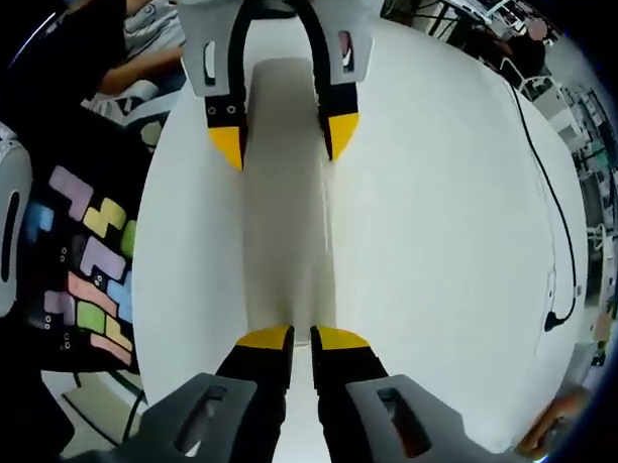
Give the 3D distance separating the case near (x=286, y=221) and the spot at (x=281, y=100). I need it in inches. About 3.8 in.
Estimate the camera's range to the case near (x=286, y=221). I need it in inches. About 5.2 in.
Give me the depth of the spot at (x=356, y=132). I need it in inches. About 6.8 in.
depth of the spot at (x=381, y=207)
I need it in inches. About 6.5 in.
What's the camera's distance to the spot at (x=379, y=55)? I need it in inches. About 7.7 in.
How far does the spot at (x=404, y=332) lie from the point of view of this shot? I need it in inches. About 5.9 in.
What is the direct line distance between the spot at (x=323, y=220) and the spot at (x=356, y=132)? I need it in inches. About 3.8 in.
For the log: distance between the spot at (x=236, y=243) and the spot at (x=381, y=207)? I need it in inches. About 4.6 in.
